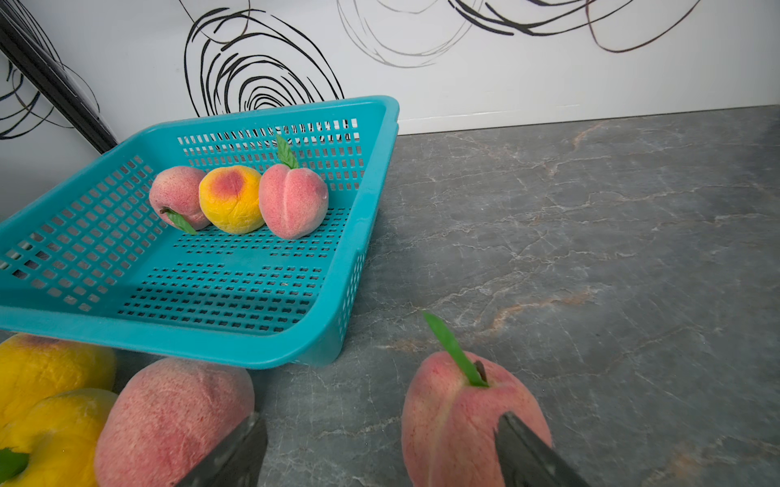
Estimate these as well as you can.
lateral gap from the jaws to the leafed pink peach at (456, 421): 1.3 inches to the right
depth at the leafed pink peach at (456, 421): 4.9 inches
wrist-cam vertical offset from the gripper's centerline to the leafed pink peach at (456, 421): 1.4 inches down
